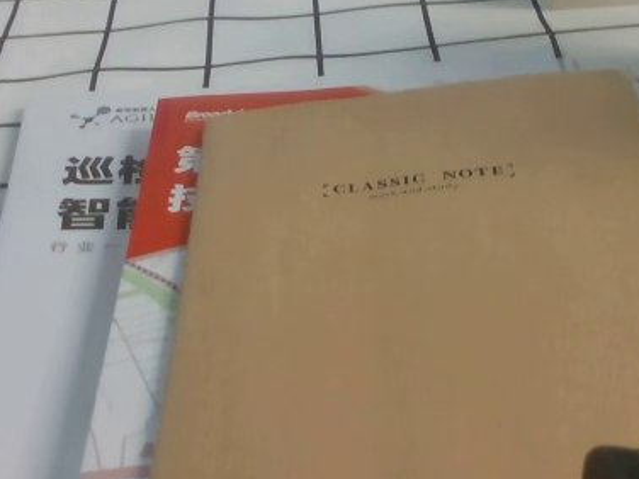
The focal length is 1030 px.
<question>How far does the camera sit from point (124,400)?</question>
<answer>28.1 centimeters.</answer>
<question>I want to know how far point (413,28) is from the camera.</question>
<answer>44.8 centimeters.</answer>
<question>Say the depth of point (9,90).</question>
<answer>44.3 centimeters.</answer>
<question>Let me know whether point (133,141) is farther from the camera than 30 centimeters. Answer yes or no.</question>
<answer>Yes.</answer>
